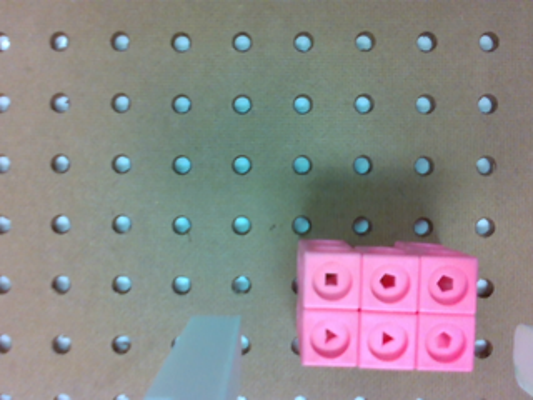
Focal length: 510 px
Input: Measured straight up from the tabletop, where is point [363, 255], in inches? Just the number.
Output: 1.6
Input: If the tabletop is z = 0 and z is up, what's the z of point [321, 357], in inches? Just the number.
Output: 1.6
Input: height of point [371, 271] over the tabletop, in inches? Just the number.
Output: 1.6
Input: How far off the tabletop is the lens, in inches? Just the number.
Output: 8.4
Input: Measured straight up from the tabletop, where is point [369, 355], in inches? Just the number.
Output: 1.6
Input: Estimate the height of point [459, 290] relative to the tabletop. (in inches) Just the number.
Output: 1.5
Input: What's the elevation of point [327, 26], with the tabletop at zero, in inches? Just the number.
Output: 0.0
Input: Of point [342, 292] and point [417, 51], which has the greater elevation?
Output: point [342, 292]
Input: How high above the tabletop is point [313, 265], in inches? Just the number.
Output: 1.6
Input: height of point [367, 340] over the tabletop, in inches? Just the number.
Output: 1.6
